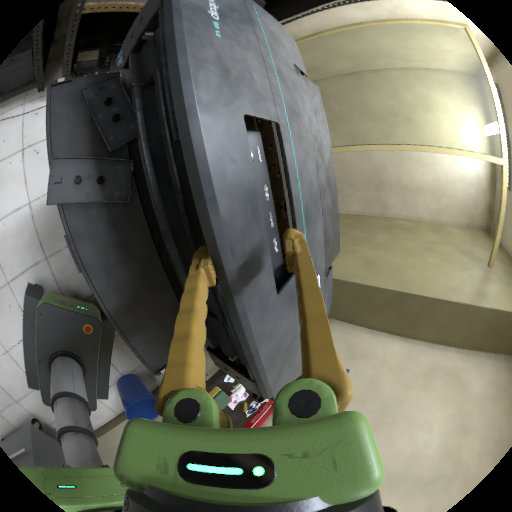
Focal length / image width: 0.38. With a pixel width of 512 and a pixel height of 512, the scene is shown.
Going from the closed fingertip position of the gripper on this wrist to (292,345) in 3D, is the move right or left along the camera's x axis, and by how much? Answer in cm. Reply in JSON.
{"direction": "right", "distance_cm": 6.6}

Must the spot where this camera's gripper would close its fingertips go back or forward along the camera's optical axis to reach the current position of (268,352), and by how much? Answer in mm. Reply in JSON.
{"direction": "forward", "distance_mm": 48}

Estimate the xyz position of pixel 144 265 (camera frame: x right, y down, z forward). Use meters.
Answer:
(-0.179, 0.015, 0.274)

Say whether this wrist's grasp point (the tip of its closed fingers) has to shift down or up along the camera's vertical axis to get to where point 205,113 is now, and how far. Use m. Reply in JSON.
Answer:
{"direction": "up", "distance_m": 0.099}

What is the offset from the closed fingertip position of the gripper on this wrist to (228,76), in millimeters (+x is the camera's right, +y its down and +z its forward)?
(-19, -157, -55)

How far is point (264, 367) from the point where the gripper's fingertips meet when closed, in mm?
156

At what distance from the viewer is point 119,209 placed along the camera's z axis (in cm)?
22.9

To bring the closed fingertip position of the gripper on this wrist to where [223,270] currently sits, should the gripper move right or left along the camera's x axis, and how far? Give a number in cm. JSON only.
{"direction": "left", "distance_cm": 2.0}

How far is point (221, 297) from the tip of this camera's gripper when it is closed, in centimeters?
7.6

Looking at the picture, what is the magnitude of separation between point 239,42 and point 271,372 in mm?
421

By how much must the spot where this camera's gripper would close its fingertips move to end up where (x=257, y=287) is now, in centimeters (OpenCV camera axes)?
(0.8, 3.6, 1.3)

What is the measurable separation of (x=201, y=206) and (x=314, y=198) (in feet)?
0.767

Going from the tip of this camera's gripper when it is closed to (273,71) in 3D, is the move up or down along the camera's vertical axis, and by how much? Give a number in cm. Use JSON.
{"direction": "up", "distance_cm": 24.6}

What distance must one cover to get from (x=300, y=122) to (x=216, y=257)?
0.840ft

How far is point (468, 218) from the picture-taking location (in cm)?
133.2

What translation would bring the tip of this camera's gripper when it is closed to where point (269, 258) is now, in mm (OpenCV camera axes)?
(20, 8, 27)

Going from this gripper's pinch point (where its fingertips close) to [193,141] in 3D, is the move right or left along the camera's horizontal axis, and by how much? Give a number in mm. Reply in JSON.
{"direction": "left", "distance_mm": 37}

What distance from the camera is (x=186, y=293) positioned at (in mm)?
110

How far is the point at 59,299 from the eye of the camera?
1.651ft

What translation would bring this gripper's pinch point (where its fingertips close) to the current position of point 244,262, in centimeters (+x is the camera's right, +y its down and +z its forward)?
(-0.4, 1.1, -0.7)
